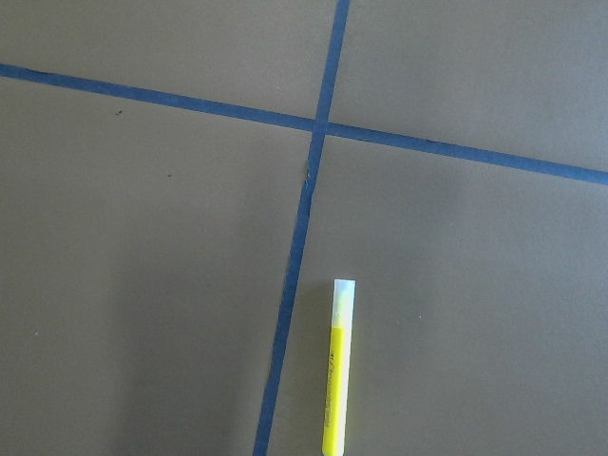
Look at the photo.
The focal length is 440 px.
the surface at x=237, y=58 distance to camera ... 35.7 cm.
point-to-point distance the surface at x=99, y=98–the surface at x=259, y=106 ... 12.9 cm.
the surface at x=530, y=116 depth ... 35.5 cm.
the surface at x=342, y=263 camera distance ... 34.5 cm.
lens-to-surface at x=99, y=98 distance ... 35.3 cm.
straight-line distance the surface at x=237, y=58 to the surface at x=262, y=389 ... 26.3 cm.
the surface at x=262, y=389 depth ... 33.6 cm.
